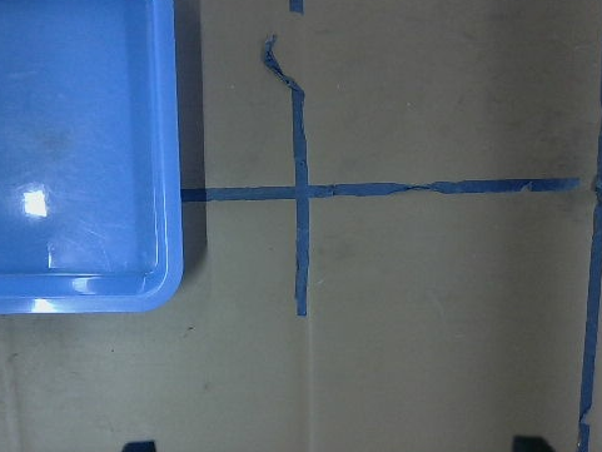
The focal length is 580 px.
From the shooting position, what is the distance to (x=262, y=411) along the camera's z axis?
490mm

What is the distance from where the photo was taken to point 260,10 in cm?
44.1

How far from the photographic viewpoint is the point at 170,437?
492 millimetres

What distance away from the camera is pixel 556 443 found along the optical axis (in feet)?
1.652

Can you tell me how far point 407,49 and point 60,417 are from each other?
413 millimetres

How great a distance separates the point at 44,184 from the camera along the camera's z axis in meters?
0.456

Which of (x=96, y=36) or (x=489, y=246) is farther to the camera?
(x=489, y=246)

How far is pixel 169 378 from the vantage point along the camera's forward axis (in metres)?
0.484

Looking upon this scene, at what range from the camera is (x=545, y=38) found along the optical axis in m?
0.451

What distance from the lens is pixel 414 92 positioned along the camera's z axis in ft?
1.489

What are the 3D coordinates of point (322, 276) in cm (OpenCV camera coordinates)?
(1.7, 4.1, 47.4)

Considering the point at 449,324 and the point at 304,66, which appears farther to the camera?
the point at 449,324

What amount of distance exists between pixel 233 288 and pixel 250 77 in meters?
0.168

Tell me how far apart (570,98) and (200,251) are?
31.3cm

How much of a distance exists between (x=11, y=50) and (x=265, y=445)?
14.84 inches

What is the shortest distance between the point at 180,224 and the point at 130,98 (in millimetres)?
106

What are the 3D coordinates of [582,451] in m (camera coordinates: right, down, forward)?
(0.245, 0.196, 0.505)

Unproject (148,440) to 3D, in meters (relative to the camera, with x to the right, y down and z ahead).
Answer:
(-0.131, 0.184, 0.492)

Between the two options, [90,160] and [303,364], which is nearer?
[90,160]

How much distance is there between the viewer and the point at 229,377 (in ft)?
1.591

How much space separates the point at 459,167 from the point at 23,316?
1.226ft
